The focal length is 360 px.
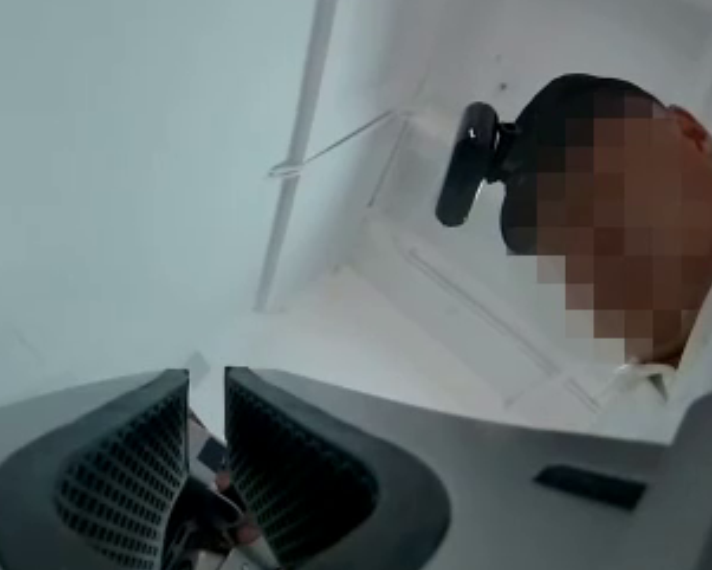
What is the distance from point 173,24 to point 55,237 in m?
0.655

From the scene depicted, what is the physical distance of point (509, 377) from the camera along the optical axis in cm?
282.8

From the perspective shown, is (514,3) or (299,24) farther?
(514,3)

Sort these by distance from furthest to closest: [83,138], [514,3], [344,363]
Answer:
[344,363] > [514,3] > [83,138]

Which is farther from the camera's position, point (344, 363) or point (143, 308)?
point (344, 363)

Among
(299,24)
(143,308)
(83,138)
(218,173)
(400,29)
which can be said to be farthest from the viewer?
(400,29)

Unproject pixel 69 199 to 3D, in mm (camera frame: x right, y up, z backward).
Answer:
(-702, 186, -679)

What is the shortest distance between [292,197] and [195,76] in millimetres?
856

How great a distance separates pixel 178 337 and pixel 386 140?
1628 millimetres

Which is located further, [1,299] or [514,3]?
[514,3]

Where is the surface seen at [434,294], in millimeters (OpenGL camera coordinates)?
(569, -75, -2813)

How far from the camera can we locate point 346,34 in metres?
1.113

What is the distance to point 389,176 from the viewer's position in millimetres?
2450

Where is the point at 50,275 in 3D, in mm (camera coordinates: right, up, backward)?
(-848, -21, -782)

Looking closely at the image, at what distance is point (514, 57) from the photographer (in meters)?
1.859

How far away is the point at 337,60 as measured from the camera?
45.93 inches

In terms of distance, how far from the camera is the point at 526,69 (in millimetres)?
1878

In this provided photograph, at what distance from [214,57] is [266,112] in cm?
34.6

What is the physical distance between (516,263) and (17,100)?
265.1 centimetres

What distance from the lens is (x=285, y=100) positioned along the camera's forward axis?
1159 mm

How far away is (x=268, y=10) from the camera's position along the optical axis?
81.1 cm

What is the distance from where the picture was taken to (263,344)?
2.475 metres

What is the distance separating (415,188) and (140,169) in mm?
1967
